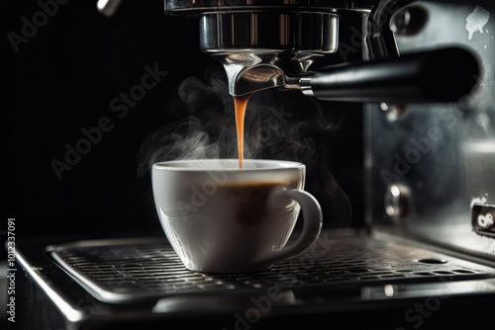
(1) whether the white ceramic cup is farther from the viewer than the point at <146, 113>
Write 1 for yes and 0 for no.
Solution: 0
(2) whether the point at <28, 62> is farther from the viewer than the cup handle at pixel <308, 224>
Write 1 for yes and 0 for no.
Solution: 1
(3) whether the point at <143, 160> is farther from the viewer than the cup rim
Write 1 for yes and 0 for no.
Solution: 1
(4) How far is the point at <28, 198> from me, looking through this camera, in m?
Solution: around 0.755 m
